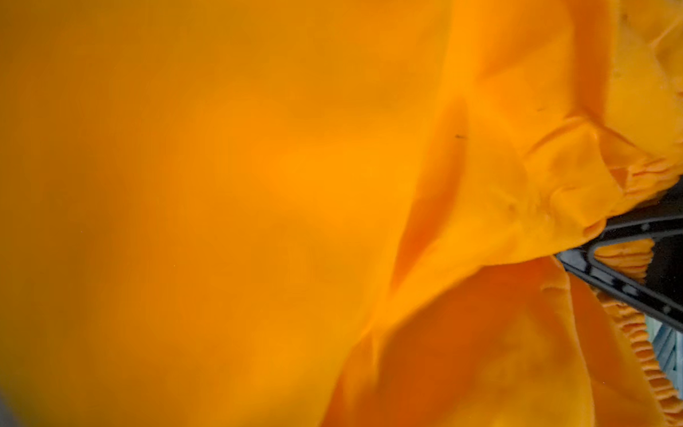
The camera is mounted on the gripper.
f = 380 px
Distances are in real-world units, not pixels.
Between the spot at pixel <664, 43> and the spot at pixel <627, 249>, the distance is 7.1 cm.
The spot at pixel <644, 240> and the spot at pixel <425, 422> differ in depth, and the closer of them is the spot at pixel <425, 422>.
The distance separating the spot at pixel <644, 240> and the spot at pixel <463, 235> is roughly 9.9 cm.
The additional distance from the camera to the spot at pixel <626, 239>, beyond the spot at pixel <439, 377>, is 6.0 cm.
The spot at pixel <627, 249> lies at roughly 17.9 cm from the camera.
